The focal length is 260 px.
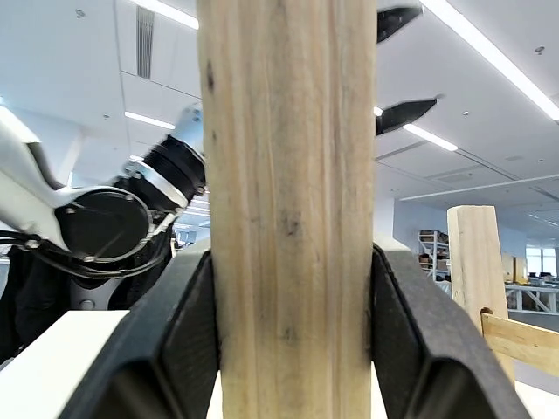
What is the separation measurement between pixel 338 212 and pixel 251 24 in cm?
5.3

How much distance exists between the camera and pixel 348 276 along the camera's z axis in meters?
0.072

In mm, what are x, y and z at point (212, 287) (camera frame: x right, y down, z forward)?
(-22, 18, 74)

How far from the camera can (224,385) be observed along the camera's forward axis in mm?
76

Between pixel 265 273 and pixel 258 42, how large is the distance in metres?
0.060

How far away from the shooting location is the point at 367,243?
0.238 feet

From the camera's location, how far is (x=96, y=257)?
0.905 feet

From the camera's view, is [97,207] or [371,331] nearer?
[371,331]

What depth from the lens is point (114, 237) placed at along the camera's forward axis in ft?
0.896

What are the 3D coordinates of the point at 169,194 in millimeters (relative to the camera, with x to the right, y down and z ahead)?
(-138, -32, 299)

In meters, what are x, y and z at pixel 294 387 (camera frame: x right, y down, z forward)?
(0.001, 0.047, 0.075)

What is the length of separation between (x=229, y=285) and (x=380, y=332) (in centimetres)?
4.2

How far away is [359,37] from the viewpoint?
0.070 meters

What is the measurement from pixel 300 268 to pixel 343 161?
31mm

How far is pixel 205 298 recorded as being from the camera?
0.069 m

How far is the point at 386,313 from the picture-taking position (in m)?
0.065

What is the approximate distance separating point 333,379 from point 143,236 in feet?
0.874

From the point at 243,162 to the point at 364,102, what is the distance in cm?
3.6

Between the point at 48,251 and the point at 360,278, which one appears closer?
the point at 360,278

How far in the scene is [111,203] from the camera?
0.267 meters
